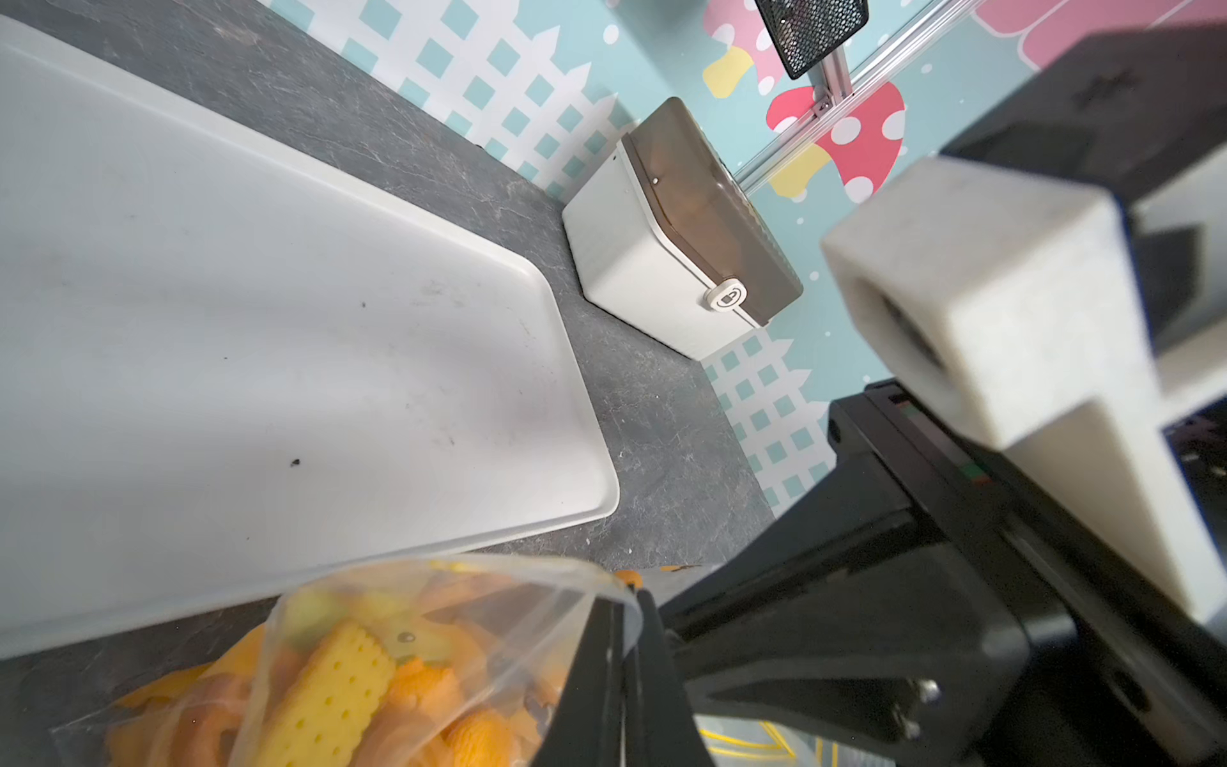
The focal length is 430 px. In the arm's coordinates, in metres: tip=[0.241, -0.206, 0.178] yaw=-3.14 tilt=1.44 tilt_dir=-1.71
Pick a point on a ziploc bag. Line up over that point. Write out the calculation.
Ziploc bag: at (406, 664)
Going straight down, the gripper lands at: (619, 614)
Gap right in the picture ≈ -0.003 m
Gap up in the picture ≈ 0.012 m (as if seen from straight overhead; perspective puts the point's pixel below the landing spot)
Picture right, in the arm's axes = (cos(yaw), sin(yaw)) = (cos(-3.14), sin(-3.14)) = (-1.000, -0.002)
Picture up, in the arm's axes = (-sin(yaw), cos(yaw)) = (0.002, -1.000)
Move = gap right × picture right + gap up × picture up = -0.003 × (-1.000, -0.002) + 0.012 × (0.002, -1.000) = (0.003, -0.012) m
Goal = tip + move = (0.241, -0.206) + (0.003, -0.012) = (0.244, -0.218) m
Length of the move = √(0.003² + (-0.012)²) = 0.012 m
Lined up already (within 0.02 m)? 0.012 < 0.02, so yes
